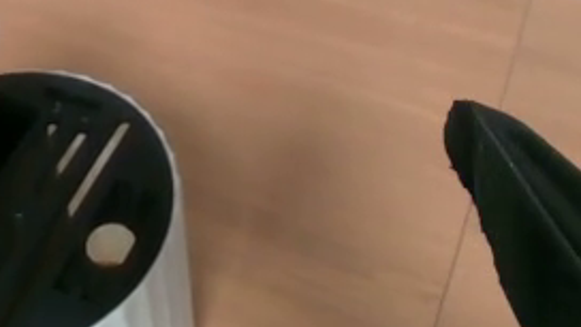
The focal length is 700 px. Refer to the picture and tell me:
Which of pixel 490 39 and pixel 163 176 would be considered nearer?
pixel 163 176

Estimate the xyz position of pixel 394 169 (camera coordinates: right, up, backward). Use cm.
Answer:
(7.7, -0.5, -57.5)

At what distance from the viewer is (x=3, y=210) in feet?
0.909

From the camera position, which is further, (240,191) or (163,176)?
(240,191)

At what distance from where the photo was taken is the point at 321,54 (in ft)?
2.106

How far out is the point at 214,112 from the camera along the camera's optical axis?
0.597 meters

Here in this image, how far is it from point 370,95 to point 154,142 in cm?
34.7

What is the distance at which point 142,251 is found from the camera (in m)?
0.274

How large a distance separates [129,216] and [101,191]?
0.68 inches

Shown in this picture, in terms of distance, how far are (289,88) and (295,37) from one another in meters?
0.060

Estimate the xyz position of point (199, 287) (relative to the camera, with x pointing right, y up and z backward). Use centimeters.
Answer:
(-6.5, -8.8, -49.2)

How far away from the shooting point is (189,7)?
0.668 m

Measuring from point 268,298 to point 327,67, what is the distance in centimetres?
23.4

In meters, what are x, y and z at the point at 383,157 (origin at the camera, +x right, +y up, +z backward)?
(0.070, 0.005, -0.582)

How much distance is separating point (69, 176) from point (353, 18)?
0.422m

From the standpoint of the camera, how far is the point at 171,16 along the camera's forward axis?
0.665 meters

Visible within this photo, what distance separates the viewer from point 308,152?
1.895 feet

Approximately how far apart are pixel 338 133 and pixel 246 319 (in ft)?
0.610

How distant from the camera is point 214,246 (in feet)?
1.683

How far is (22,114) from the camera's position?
1.009 ft
